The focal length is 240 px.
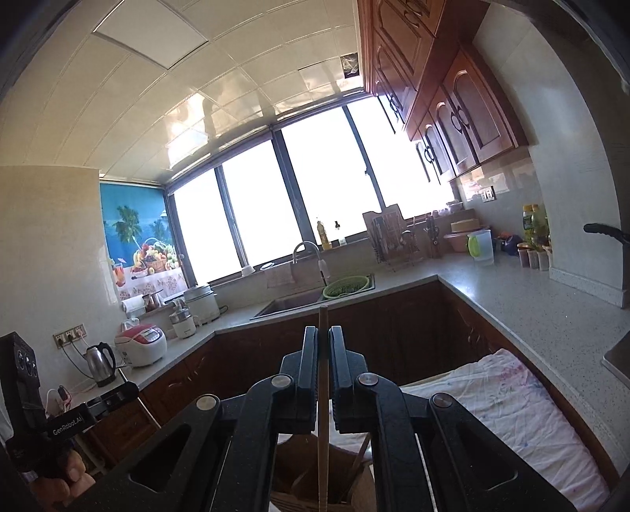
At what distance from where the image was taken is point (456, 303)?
929 millimetres

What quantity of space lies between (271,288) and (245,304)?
12.22 inches

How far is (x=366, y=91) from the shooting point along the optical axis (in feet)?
5.359

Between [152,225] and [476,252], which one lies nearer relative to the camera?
[476,252]

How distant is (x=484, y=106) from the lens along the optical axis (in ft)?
1.859

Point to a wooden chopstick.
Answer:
(322,398)

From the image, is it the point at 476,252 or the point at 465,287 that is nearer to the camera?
the point at 465,287

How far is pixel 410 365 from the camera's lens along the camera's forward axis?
1.277m

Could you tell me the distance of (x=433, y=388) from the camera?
0.457 m

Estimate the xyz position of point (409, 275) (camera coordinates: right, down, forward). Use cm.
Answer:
(51.2, 2.9, 132.4)

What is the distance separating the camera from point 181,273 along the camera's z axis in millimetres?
2192

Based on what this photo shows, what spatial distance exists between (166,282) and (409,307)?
2.047 metres

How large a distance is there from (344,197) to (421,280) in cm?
103.3

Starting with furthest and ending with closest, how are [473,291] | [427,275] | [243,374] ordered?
[243,374] → [427,275] → [473,291]

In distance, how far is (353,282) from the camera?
1536 mm

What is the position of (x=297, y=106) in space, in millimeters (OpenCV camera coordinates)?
(-197, -1417, 1754)

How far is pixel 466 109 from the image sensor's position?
0.694 metres

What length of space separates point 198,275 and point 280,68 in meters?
2.048
